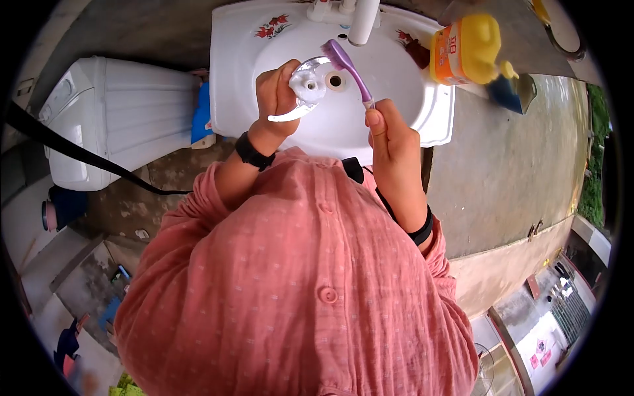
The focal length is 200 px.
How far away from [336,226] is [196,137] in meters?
0.892

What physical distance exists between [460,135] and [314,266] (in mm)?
1372

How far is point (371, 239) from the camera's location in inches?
7.62

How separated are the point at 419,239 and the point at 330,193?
13.2 cm

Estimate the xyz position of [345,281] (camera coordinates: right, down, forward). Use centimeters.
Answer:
(3.2, 8.4, 16.1)

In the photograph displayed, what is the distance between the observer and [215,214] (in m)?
0.262

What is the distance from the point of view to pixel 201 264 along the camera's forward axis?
15.6 centimetres

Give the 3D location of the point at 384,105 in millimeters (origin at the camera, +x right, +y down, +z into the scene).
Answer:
(77, -81, 184)

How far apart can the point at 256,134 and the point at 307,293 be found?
19.4cm

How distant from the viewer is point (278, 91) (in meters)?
0.183

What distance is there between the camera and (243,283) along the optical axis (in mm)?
143

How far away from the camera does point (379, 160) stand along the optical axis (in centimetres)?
19.9

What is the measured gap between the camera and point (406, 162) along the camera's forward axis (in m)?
0.183

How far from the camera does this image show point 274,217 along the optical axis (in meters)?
0.188

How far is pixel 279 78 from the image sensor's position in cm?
17.8

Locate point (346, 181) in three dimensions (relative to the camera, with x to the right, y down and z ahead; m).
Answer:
(0.047, -0.005, 0.255)

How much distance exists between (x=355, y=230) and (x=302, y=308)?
9.5 cm
